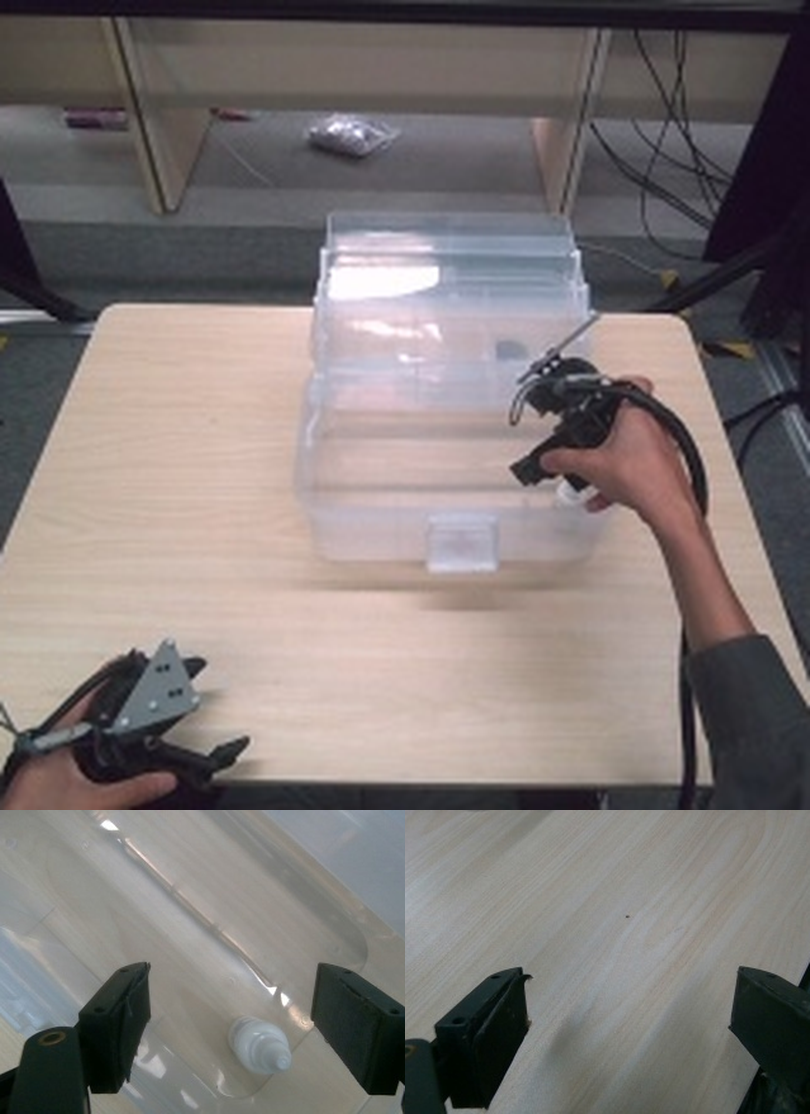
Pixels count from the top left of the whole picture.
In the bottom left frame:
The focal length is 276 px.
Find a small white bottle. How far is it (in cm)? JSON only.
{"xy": [259, 1045], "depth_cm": 14.7}
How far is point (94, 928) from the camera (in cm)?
21.8
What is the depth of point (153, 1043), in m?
0.212
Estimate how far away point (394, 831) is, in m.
0.240
